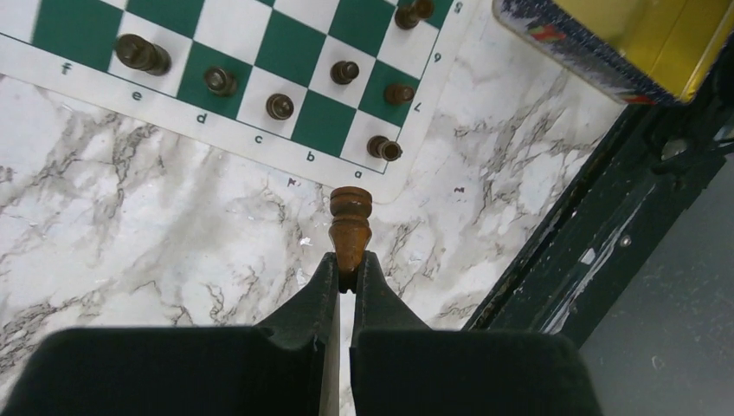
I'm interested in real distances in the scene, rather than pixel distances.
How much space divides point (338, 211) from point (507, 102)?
0.222 m

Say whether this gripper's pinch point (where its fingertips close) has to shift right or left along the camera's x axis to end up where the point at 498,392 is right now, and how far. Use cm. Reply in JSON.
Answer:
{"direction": "right", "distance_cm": 1.8}

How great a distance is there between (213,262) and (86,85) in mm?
132

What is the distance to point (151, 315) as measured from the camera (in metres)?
0.265

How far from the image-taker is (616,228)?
1.237 feet

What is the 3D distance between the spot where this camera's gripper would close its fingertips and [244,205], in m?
0.143

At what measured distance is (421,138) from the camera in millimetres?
287

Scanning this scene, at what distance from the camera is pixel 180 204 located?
25.1 centimetres

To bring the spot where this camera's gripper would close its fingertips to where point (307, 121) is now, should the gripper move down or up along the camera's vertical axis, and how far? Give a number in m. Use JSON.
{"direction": "up", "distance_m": 0.082}

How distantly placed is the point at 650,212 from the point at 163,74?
452 millimetres

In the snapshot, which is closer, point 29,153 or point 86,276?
point 29,153

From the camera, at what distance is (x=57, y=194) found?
22.8 cm

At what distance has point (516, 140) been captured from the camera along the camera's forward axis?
31.6 centimetres

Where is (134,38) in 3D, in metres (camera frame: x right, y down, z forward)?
(-0.113, -0.083, 0.178)

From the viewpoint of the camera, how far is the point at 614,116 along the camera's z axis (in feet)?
1.117

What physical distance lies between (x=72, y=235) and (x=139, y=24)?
13.7 cm

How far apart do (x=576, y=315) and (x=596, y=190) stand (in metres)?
0.134

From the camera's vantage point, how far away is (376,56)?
0.261m

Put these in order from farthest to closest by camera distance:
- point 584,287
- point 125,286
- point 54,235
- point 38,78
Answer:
point 584,287 > point 125,286 > point 54,235 > point 38,78

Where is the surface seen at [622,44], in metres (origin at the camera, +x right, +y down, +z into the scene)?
(0.216, -0.143, 0.317)

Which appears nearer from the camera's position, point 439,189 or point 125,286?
point 125,286

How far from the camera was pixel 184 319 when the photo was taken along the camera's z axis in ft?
0.896

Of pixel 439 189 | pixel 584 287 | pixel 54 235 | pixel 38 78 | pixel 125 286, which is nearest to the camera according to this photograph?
pixel 38 78

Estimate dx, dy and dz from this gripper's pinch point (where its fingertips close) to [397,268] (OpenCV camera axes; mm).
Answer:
(30, 28, 166)

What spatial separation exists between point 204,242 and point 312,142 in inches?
4.05

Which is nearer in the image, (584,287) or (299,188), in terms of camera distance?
(299,188)

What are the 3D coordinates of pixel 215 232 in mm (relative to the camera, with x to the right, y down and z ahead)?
(-109, 14, 263)
